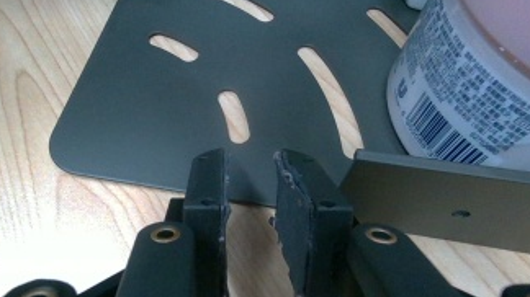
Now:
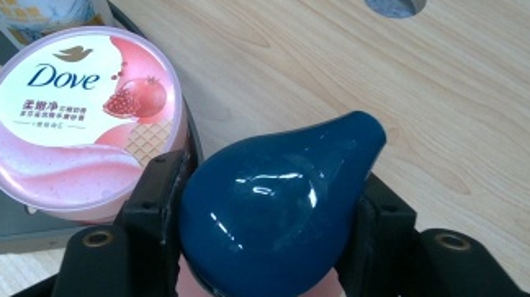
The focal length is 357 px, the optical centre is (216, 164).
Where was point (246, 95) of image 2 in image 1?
out of view
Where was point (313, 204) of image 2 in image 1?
out of view
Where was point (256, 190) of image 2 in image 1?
out of view
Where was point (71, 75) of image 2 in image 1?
out of view
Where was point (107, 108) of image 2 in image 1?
out of view
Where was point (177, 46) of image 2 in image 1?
out of view
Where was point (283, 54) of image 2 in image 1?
out of view
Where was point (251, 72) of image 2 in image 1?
out of view
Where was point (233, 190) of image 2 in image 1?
moved
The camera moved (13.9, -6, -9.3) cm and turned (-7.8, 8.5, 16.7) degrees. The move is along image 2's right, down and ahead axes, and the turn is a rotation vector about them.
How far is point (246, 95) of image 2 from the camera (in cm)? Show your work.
In image 1: out of view, so can't triangulate
Estimated depth ≈ 24.7 cm
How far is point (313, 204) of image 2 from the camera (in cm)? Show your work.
In image 1: out of view, so can't triangulate
Estimated depth ≈ 8.1 cm
